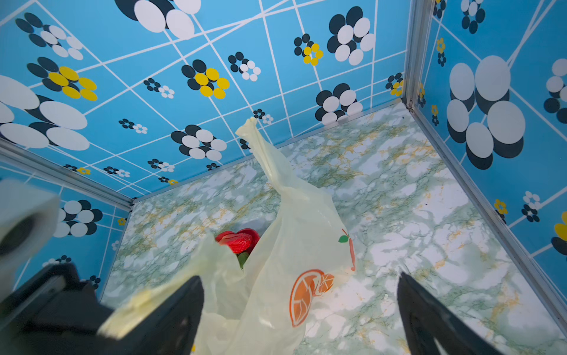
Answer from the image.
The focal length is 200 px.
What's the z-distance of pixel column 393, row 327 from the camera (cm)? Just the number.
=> 37.7
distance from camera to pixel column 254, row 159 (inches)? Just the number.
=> 28.6
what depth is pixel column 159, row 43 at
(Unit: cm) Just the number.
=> 46.5
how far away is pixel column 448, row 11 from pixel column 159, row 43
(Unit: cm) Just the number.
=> 65.1
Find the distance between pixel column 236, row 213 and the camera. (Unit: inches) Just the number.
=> 24.8
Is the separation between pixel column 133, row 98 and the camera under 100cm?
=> yes
